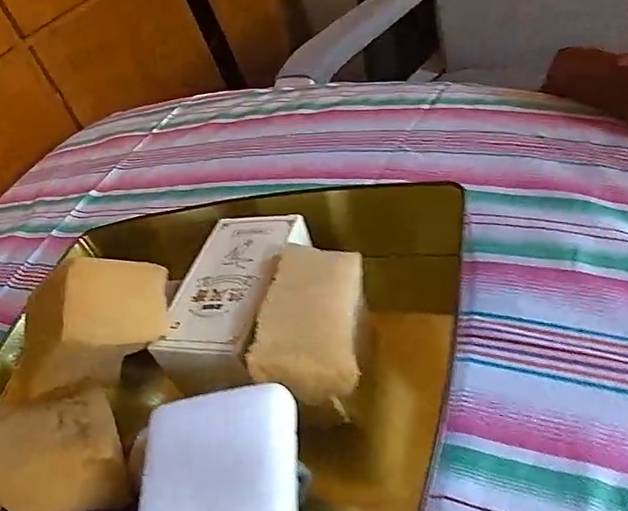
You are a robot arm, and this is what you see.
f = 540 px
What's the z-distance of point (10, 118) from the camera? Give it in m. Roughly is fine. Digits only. 0.80
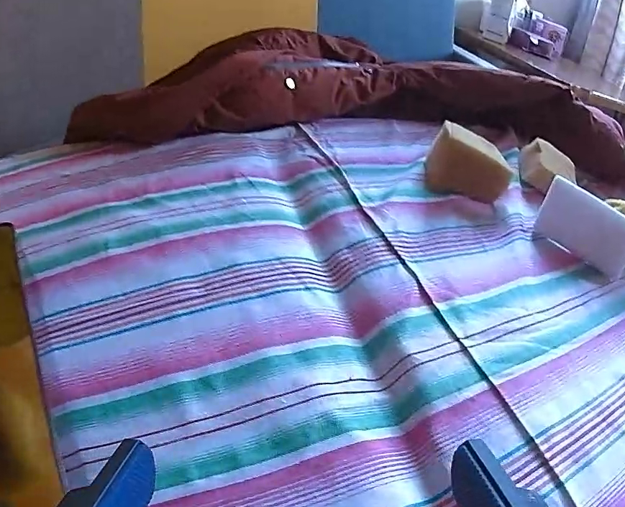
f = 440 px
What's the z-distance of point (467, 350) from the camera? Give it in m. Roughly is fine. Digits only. 0.25
